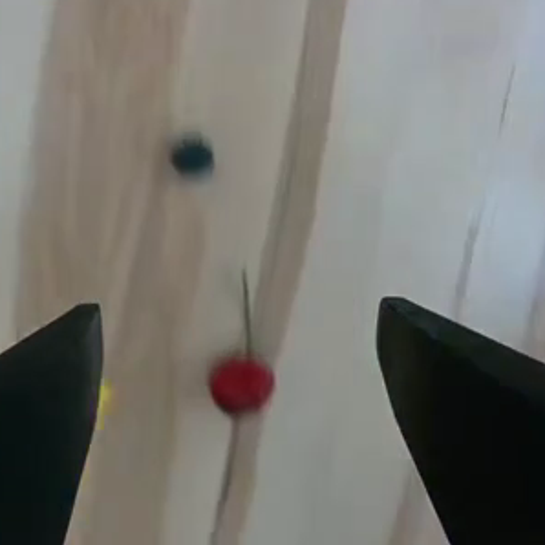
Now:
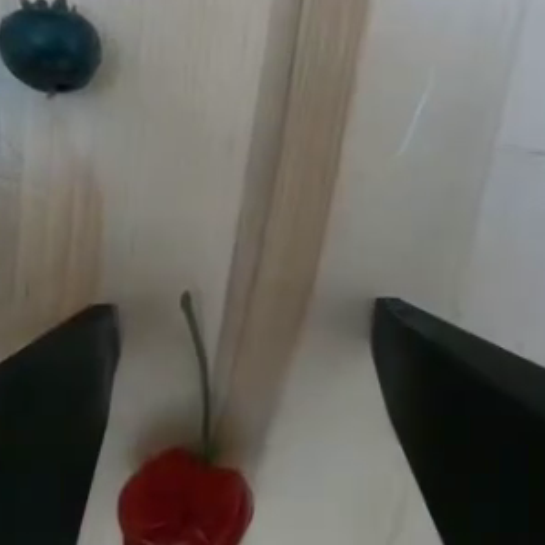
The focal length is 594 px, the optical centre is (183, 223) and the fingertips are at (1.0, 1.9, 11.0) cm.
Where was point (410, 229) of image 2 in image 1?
[339, 255]
